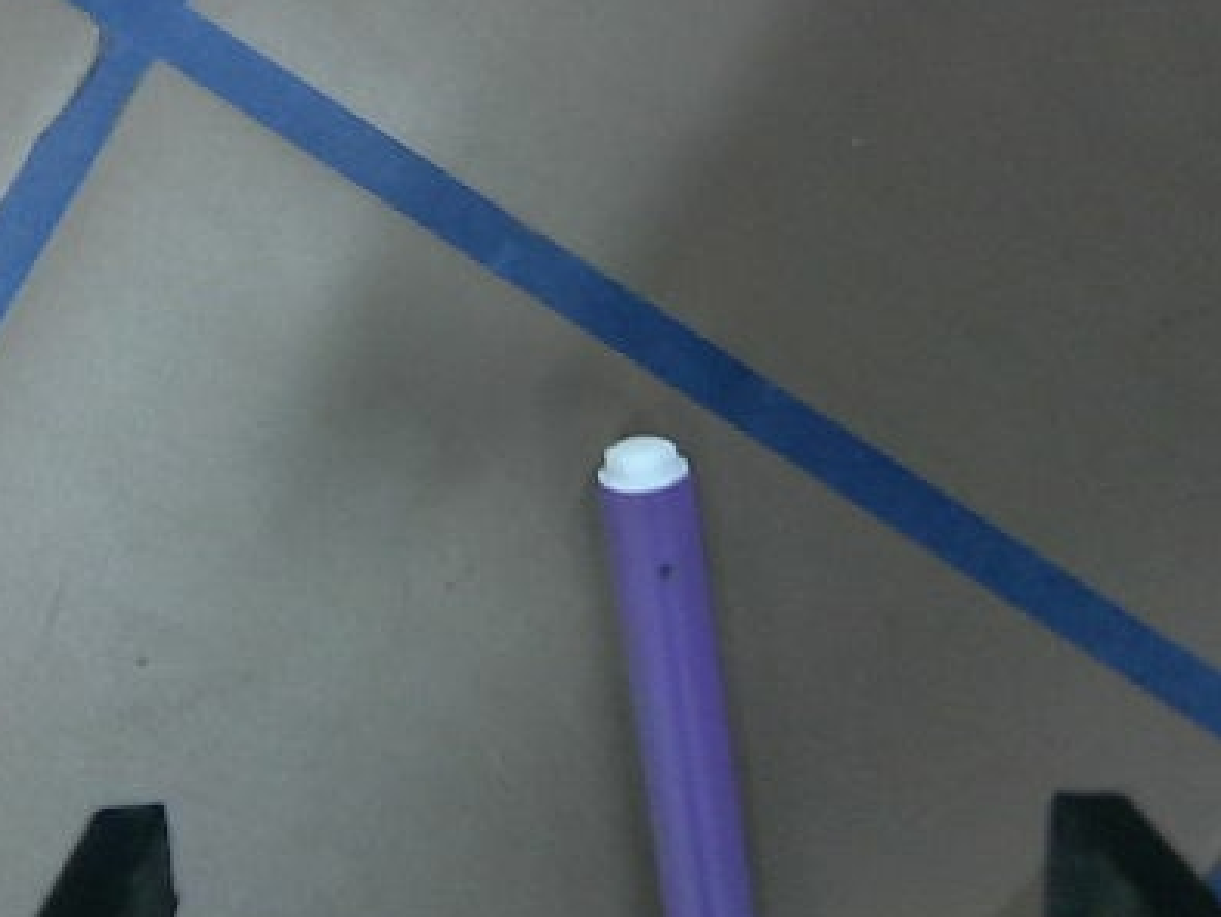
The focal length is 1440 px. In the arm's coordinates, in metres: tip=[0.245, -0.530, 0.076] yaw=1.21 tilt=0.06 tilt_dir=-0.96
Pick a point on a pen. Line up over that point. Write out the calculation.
Pen: at (686, 745)
Going straight down, the gripper lands at: (580, 561)
Error right in the image ~ 0.018 m
Error up in the image ~ -0.030 m
Image right, in the arm's axes = (cos(yaw), sin(yaw)) = (cos(1.21), sin(1.21)) = (0.353, 0.936)
Image up, in the arm's axes = (-sin(yaw), cos(yaw)) = (-0.936, 0.353)
Move = error right * image right + error up * image up = 0.018 * (0.353, 0.936) + (-0.030) * (-0.936, 0.353) = (0.034, 0.006) m
New position = tip + move = (0.245, -0.530) + (0.034, 0.006) = (0.279, -0.524) m
Length of the move = sqrt(0.034**2 + 0.006**2) = 0.035 m
Already lined up (within 0.02 m)? 0.035 >= 0.02, so no
